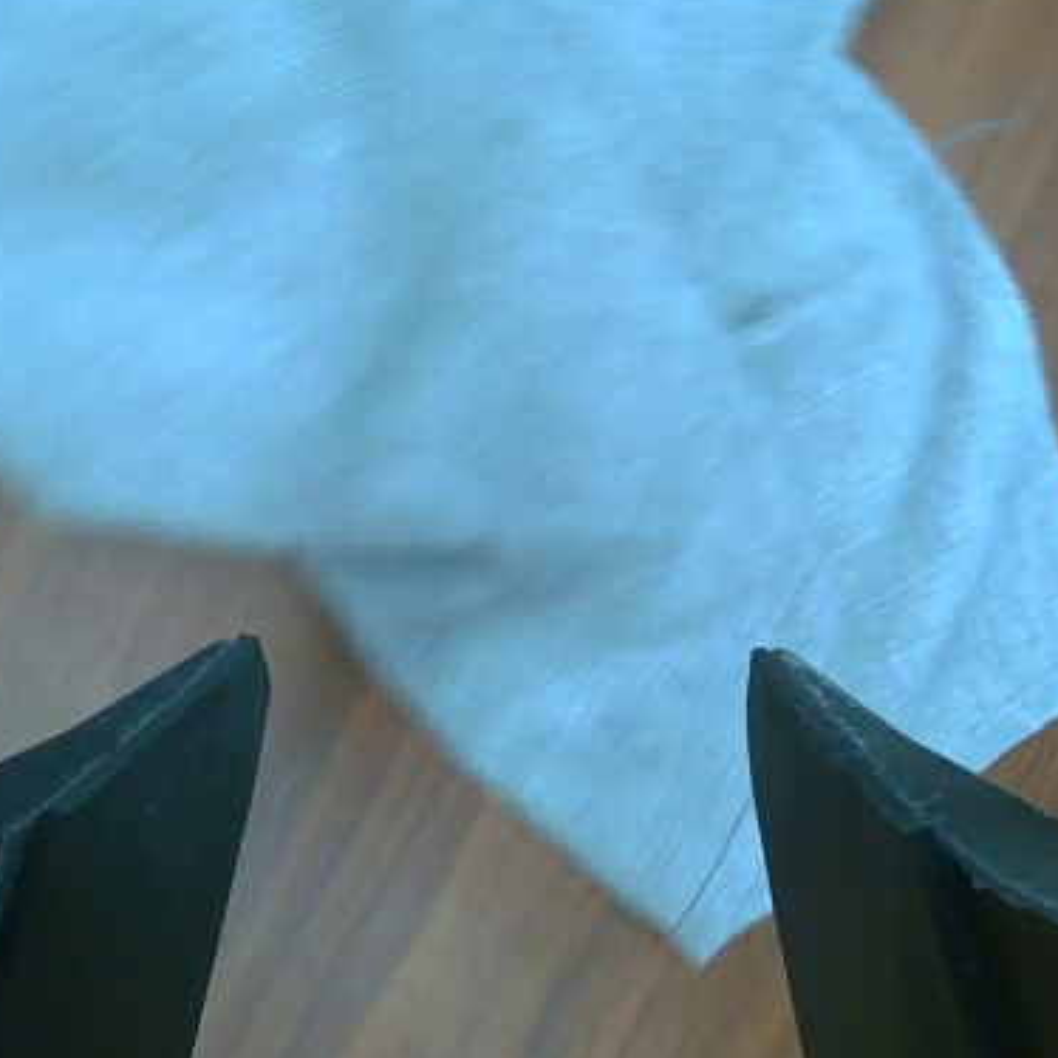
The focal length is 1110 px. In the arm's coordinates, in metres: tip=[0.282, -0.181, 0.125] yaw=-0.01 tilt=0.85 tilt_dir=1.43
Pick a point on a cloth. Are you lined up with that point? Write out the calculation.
Cloth: at (397, 196)
Where the gripper would land if lowered straight down: (453, 593)
Offset right in the image ≈ -0.014 m
Offset up in the image ≈ 0.091 m
Image right, in the arm's axes = (cos(yaw), sin(yaw)) = (cos(-0.01), sin(-0.01)) = (1.000, -0.010)
Image up, in the arm's axes = (-sin(yaw), cos(yaw)) = (0.010, 1.000)
Move = offset right · image right + offset up · image up = -0.014 · (1.000, -0.010) + 0.091 · (0.010, 1.000) = (-0.013, 0.091) m
Target = tip + move = (0.282, -0.181) + (-0.013, 0.091) = (0.269, -0.090) m
Length of the move = √((-0.013)² + 0.091²) = 0.092 m
Lined up (within 0.02 m)? 0.092 ≥ 0.02, so no
